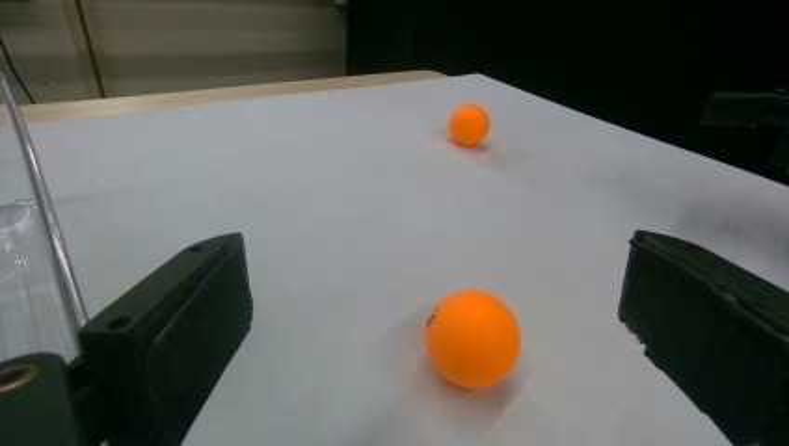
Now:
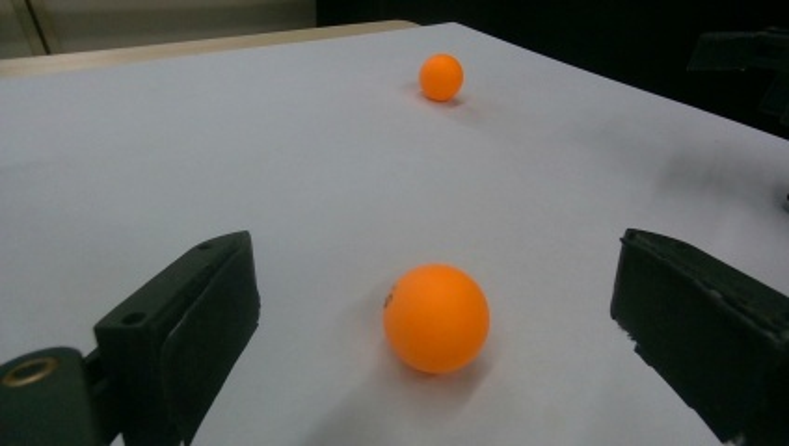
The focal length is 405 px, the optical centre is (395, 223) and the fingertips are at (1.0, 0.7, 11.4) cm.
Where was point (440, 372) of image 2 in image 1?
[475, 387]
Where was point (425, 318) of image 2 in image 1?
[464, 336]
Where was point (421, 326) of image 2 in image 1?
[461, 342]
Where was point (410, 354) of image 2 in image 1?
[448, 369]
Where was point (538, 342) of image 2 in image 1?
[565, 366]
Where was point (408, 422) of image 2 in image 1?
[443, 433]
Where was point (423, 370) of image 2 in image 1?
[459, 385]
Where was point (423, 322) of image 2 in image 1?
[462, 339]
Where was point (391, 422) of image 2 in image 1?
[430, 431]
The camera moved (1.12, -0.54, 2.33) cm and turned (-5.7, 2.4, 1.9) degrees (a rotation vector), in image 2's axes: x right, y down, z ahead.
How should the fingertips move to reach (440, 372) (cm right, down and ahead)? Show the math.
Match in image 1: (475, 387)
Lens distortion: small
Without the rotation = (475, 387) rotated by (5.7, -2.4, -1.9) degrees = (460, 338)
Shift in y = 338 − 372 = -34 px
Pixels from centre = 338 − 223 = 115 px
Depth = (focal length × move down − pixels from centre × move ahead) / shift = (405 × (-0.54) − 115 × 2.33) / (-34) = (-218.7 − 267.95) / (-34) = -486.65 / (-34) = 14.3 cm
Right of the camera = (x − centre x) × depth / focal length = (440 − 395) × 14.3 / 405 = 1.6 cm
Down from the camera = (y − centre y) × depth / focal length = (372 − 223) × 14.3 / 405 = 5.3 cm
From the fingertips = (right, down, depth) − fingertips = (1.6, 5.3, 14.3) − (1.0, 0.7, 11.4) = (0.6, 4.6, 2.9) cm
If I closed now, would that point be between the fingertips? no
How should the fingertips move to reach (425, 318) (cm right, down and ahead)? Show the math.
Match in image 1: (464, 336)
Lens distortion: small
Without the rotation = (464, 336) rotated by (5.7, -2.4, -1.9) degrees = (448, 291)
Shift in y = 291 − 318 = -27 px
Pixels from centre = 291 − 223 = 68 px
Depth = (focal length × move down − pixels from centre × move ahead) / shift = (405 × (-0.54) − 68 × 2.33) / (-27) = (-218.7 − 158.44) / (-27) = -377.14 / (-27) = 14.0 cm
Right of the camera = (x − centre x) × depth / focal length = (425 − 395) × 14.0 / 405 = 1.0 cm
Down from the camera = (y − centre y) × depth / focal length = (318 − 223) × 14.0 / 405 = 3.3 cm
From the fingertips = (right, down, depth) − fingertips = (1.0, 3.3, 14.0) − (1.0, 0.7, 11.4) = (0.0, 2.6, 2.6) cm
If I closed now, would that point be between the fingertips? no
